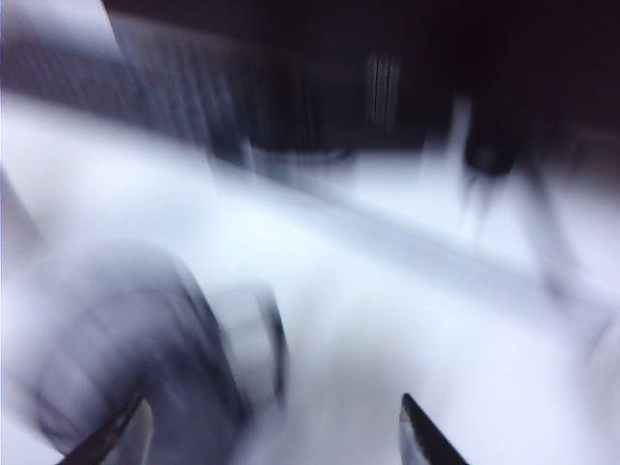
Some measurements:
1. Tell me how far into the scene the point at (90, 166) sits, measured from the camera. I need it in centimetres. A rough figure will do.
Its depth is about 40 cm.
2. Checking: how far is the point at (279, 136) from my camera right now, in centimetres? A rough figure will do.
The point at (279, 136) sits about 37 cm away.
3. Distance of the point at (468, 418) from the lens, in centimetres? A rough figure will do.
Its depth is about 24 cm.
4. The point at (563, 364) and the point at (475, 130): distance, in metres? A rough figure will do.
Roughly 0.18 m.
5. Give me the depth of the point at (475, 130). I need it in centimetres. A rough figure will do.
About 35 cm.
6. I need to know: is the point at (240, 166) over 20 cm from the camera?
yep
